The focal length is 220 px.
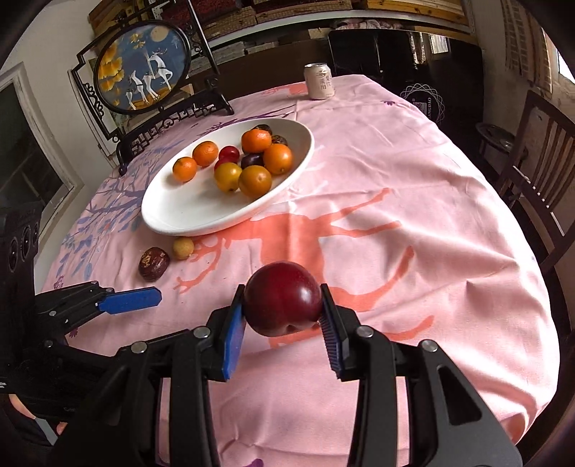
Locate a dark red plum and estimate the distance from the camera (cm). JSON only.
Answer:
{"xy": [283, 304], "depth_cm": 9.2}

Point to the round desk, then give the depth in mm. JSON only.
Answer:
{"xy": [413, 187], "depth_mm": 200}

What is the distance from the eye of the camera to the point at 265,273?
106 millimetres

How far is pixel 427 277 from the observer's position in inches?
5.55

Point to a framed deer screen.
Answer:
(144,68)

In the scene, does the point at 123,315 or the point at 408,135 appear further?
the point at 408,135

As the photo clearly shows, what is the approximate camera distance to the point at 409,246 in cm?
15.8

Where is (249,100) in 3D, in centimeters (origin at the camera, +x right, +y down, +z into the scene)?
(-11.0, -42.1, 59.6)

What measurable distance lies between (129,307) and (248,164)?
0.680ft

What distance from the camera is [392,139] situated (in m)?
0.263

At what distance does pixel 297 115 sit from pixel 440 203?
0.309m

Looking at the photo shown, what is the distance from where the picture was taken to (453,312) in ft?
0.368

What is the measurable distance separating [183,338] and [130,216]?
35.0 cm

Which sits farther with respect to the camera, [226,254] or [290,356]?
[226,254]

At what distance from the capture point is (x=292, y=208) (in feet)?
0.747

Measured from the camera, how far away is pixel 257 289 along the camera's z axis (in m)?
0.101

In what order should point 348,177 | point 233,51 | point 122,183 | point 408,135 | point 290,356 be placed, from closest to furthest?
point 290,356
point 348,177
point 408,135
point 122,183
point 233,51

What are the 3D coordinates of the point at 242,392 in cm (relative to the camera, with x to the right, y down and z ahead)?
(-2.8, 10.7, 12.0)

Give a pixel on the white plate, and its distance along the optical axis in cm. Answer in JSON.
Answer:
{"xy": [180, 212], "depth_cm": 26.9}

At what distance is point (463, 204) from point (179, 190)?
37.1cm

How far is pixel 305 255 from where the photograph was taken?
18.7cm
